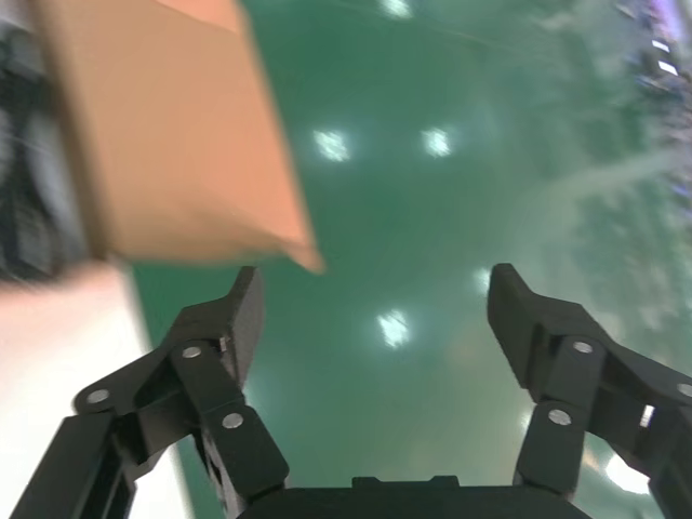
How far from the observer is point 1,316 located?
29.8cm

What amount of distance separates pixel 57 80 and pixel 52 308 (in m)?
0.167

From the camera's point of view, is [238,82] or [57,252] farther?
[238,82]

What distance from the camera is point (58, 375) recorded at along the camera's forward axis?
0.309m

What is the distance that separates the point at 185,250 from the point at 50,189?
0.101 meters

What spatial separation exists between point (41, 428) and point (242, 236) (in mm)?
211

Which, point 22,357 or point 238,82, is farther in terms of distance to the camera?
point 238,82

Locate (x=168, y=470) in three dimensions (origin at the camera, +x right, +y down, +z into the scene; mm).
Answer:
(-135, 160, 355)

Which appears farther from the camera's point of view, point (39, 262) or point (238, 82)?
point (238, 82)

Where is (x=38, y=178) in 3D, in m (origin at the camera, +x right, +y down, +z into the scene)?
(-0.211, -0.055, 0.324)

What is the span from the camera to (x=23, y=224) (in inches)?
12.16

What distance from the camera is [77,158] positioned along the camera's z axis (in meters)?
0.339

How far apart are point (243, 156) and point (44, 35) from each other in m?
0.176

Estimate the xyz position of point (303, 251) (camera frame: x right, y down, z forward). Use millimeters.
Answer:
(-45, -8, 498)

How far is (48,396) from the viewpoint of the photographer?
0.987 feet

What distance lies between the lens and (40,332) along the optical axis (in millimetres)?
310

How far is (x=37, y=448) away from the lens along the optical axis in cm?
28.9

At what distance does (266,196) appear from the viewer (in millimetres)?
464

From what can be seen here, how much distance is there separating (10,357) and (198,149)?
21.5 cm

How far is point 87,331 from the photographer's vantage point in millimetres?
331

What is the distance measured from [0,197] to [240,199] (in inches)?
7.24
